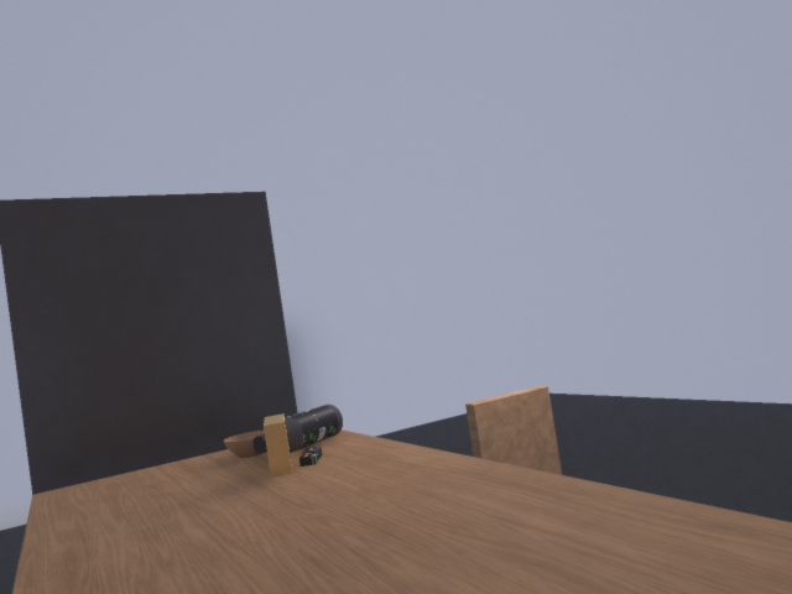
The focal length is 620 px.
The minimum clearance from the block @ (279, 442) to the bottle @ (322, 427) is 1 cm.
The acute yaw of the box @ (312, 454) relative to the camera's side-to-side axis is 88 degrees.
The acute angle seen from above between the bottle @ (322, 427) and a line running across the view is 58 degrees.
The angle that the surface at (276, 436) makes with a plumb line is 0 degrees.
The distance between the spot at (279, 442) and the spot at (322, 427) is 21 cm.
